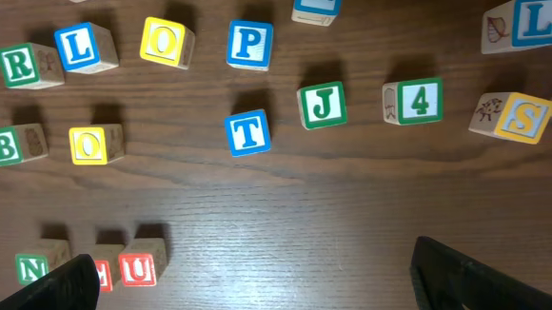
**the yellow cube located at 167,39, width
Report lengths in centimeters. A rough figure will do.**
About 4 centimeters.

